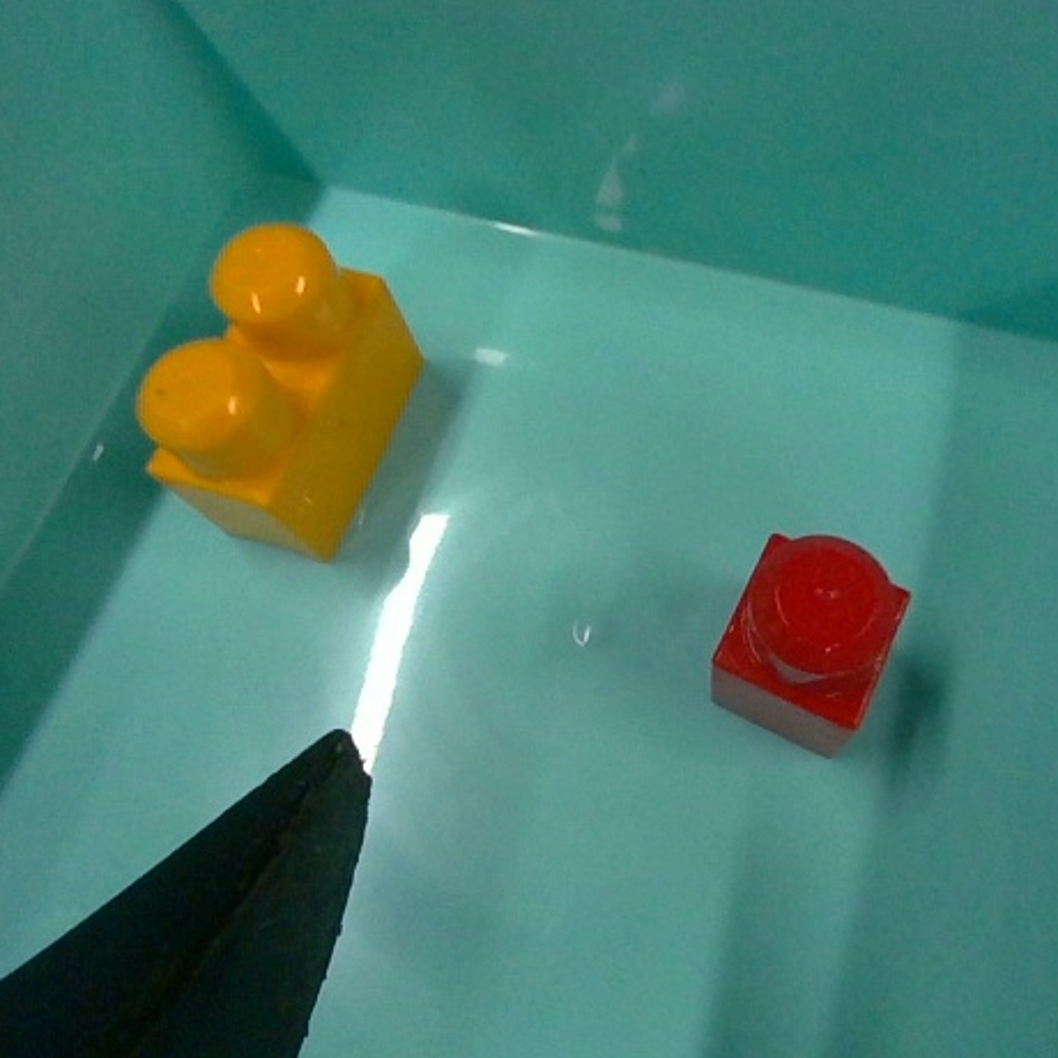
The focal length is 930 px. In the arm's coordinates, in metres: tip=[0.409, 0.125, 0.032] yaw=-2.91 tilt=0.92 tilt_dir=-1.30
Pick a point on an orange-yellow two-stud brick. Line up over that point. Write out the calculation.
Orange-yellow two-stud brick: pixel (281, 412)
Spot straight below the gripper: (730, 824)
Gap right in the image ≈ -0.094 m
Gap up in the image ≈ 0.079 m
Image right, in the arm's axes = (cos(yaw), sin(yaw)) = (cos(-2.91), sin(-2.91)) = (-0.973, -0.230)
Image up, in the arm's axes = (-sin(yaw), cos(yaw)) = (0.230, -0.973)
Move = gap right × image right + gap up × image up = -0.094 × (-0.973, -0.230) + 0.079 × (0.230, -0.973) = (0.110, -0.055) m
New position = tip + move = (0.409, 0.125) + (0.110, -0.055) = (0.519, 0.070) m
Distance to move = √(0.110² + (-0.055)²) = 0.123 m
Lined up already (within 0.02 m)? 0.123 ≥ 0.02, so no
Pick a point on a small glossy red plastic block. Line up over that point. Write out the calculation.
Small glossy red plastic block: pixel (813, 640)
Spot straight below the gripper: (730, 824)
Gap right in the image ≈ 0.014 m
Gap up in the image ≈ 0.026 m
Image right, in the arm's axes = (cos(yaw), sin(yaw)) = (cos(-2.91), sin(-2.91)) = (-0.973, -0.230)
Image up, in the arm's axes = (-sin(yaw), cos(yaw)) = (0.230, -0.973)
Move = gap right × image right + gap up × image up = 0.014 × (-0.973, -0.230) + 0.026 × (0.230, -0.973) = (-0.008, -0.029) m
New position = tip + move = (0.409, 0.125) + (-0.008, -0.029) = (0.401, 0.096) m
Distance to move = √((-0.008)² + (-0.029)²) = 0.030 m
Lined up already (within 0.02 m)? 0.030 ≥ 0.02, so no
